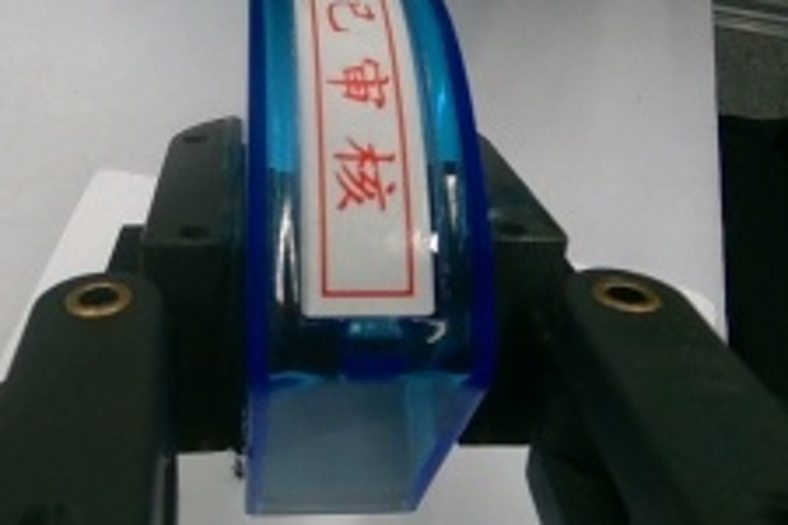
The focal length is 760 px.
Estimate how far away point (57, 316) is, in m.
0.071
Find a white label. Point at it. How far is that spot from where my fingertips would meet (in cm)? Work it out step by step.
Where the fingertips would meet: at (317, 202), depth ≈ 10.8 cm
White label: at (362, 169), depth ≈ 7.6 cm
Forward = object depth - fingertip depth = 7.6 - 10.8 = -3.2 cm
Right of the fingertips ≈ 0.3 cm
Down from the fingertips ≈ -0.2 cm
Straight-line distance = √(forward² + right² + down²) = √((-3.2)² + 0.3² + (-0.2)²) = 3.2 cm
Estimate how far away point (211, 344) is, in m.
0.081
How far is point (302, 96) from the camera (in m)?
0.079
